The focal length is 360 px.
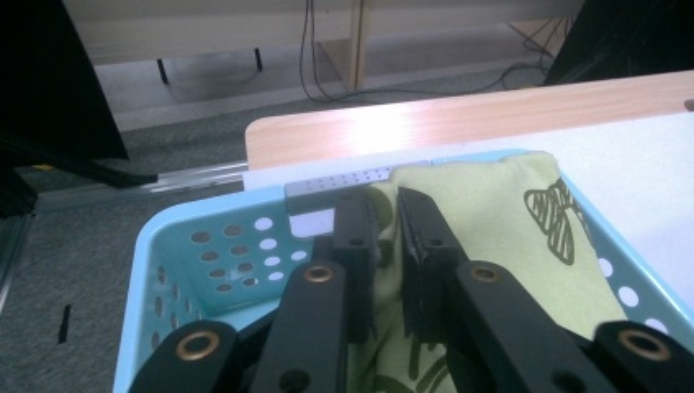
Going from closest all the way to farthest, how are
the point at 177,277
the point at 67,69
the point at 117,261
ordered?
the point at 177,277, the point at 67,69, the point at 117,261

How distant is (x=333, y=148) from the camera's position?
0.349 meters

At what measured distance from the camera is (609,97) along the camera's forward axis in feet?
1.441

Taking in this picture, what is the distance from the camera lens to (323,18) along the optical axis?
4.092 feet

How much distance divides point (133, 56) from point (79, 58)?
358 mm

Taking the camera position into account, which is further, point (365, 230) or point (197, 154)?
point (197, 154)

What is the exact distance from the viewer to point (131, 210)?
1.063 metres

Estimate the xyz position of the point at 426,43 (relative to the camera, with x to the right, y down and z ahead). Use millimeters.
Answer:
(415, -804, 1860)

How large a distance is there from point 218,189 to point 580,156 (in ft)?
3.383

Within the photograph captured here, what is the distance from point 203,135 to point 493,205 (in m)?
1.329

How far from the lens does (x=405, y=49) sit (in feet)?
5.899

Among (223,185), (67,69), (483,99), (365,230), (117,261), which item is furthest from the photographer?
(223,185)

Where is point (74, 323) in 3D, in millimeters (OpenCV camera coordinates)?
(-658, 307, 849)

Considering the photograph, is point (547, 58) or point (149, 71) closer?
point (149, 71)

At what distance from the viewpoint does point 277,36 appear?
1233mm

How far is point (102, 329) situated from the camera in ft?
2.772

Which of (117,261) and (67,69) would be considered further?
(117,261)

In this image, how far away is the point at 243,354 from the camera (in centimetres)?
6.0

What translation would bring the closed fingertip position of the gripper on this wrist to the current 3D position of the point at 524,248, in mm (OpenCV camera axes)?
(57, 12, 20)

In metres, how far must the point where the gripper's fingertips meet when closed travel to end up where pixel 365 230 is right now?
0.029

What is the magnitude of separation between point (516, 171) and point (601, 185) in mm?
215

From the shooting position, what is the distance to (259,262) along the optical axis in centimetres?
19.6

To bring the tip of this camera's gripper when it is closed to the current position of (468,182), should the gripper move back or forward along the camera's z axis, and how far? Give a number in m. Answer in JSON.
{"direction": "forward", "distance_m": 0.026}

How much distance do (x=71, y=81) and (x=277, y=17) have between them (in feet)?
2.086

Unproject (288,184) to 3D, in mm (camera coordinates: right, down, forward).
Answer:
(-29, -6, 176)

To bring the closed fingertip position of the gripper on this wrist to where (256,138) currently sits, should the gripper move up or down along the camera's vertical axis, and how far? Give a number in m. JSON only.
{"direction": "up", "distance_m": 0.065}

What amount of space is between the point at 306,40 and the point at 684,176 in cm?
119.4
